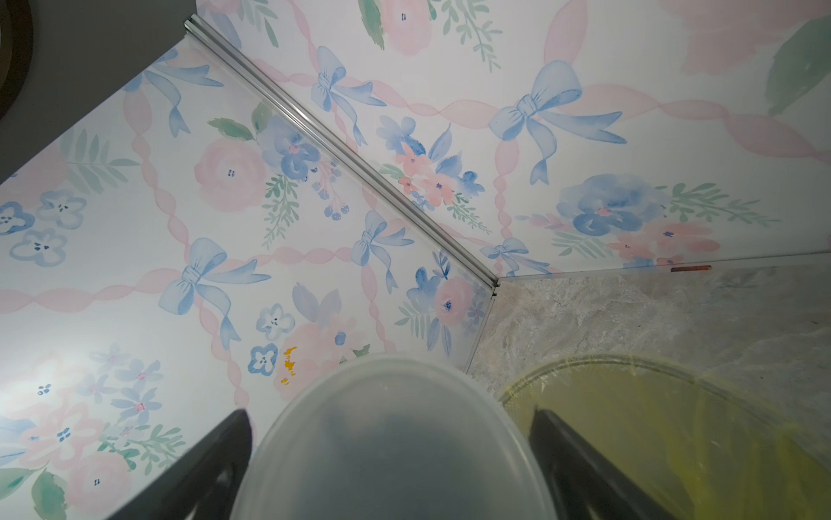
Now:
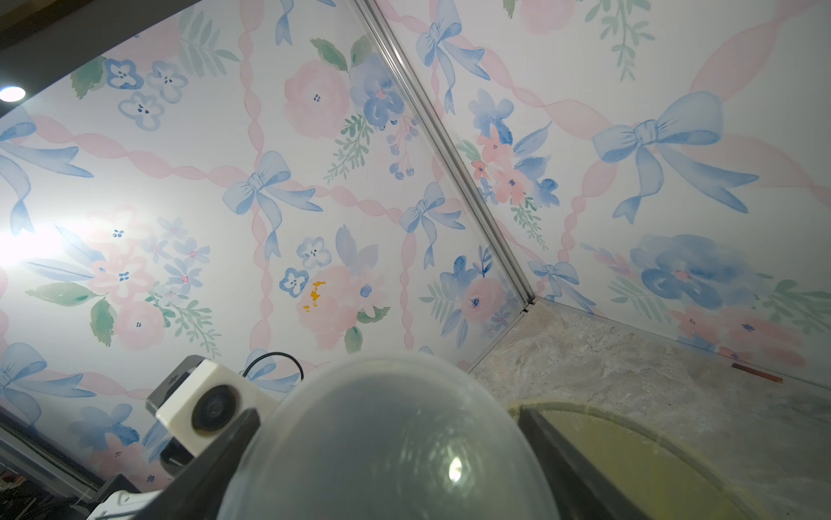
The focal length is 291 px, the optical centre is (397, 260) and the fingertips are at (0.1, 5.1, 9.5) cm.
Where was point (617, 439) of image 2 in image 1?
[601, 377]
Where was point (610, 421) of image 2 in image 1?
[590, 363]
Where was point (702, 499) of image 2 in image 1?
[684, 397]
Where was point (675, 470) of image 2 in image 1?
[655, 382]
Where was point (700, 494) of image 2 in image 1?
[681, 393]
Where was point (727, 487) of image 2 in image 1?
[697, 377]
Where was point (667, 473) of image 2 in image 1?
[650, 388]
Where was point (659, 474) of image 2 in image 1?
[644, 391]
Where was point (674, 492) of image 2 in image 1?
[664, 402]
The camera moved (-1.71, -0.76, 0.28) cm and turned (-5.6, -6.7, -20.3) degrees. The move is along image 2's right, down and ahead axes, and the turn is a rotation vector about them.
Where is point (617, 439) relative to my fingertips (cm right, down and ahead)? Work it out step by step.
Same point in image 1: (601, 377)
Lens distortion: small, but non-square pixels can throw off triangulation
Estimated depth ≈ 24.2 cm
Right of the camera ≈ 18.4 cm
Down from the camera ≈ 13.9 cm
From the fingertips = (right, down, depth) − fingertips = (18.4, 13.9, 24.2) − (0.1, 5.1, 9.5) = (18.3, 8.8, 14.7) cm
Between the fingers? no
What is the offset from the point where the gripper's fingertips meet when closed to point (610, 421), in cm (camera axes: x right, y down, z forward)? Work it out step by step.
Same point in image 1: (590, 363)
Lens distortion: small, but non-square pixels can throw off triangulation
Estimated depth ≈ 24.7 cm
Right of the camera ≈ 18.2 cm
Down from the camera ≈ 12.8 cm
From the fingertips = (right, down, depth) − fingertips = (18.2, 12.8, 24.7) − (0.1, 5.1, 9.5) = (18.1, 7.7, 15.2) cm
Between the fingers? no
